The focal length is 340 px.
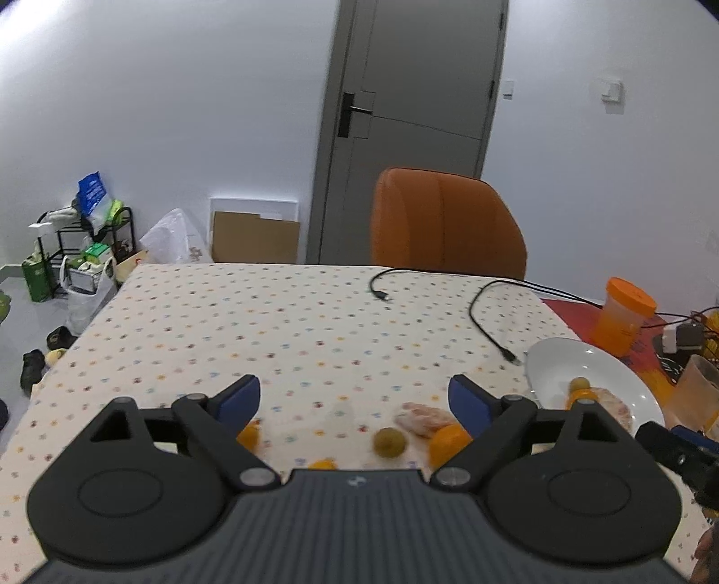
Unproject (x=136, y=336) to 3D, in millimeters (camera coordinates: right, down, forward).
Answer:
(-249, 41, 319)

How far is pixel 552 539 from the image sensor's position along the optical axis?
0.123 feet

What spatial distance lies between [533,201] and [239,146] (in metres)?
1.385

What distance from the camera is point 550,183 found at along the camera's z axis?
1.140m

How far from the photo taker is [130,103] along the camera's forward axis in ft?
3.914

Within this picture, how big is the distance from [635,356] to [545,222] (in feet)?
2.957

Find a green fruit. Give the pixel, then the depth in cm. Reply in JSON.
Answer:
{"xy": [389, 442], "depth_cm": 24.2}

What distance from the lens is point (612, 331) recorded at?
0.422 meters

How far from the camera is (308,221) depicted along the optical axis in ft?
5.498

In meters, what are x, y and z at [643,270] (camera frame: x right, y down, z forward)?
(0.855, -0.088, 0.721)

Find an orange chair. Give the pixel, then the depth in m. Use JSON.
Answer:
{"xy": [444, 222], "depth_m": 0.741}

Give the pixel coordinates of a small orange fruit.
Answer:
(250, 437)

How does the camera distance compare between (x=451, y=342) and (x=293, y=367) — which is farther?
(x=451, y=342)

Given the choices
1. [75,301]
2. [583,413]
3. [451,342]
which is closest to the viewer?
[583,413]

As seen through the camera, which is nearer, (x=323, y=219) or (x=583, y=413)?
(x=583, y=413)

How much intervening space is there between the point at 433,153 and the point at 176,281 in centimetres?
152.0

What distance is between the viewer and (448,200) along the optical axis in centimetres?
73.5

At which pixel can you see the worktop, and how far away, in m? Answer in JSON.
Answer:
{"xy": [287, 324], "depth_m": 0.387}

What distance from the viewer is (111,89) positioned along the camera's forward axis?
111.8 cm

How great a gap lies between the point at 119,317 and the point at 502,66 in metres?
1.947

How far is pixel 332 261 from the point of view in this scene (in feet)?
5.915
